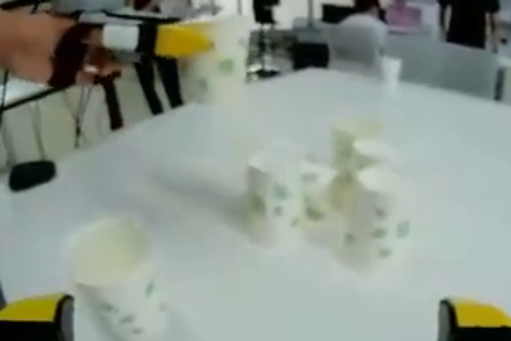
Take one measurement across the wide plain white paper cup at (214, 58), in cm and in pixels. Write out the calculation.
True size ≈ 4.9 cm
Opposite edges: (194, 56), (246, 62)
Apparent size = √((246 - 194)² + (62 - 56)²) = 52 px
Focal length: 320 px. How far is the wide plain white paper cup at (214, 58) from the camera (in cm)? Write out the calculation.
Distance = focal length · true size / apparent size = 320 · 4.9 / 52 = 30.2 cm
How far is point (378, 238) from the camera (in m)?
0.272
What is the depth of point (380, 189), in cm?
26.5
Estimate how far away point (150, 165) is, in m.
0.508
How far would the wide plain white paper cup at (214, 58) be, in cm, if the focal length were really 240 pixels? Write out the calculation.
Distance = focal length · true size / apparent size = 240 · 4.9 / 52 = 22.6 cm
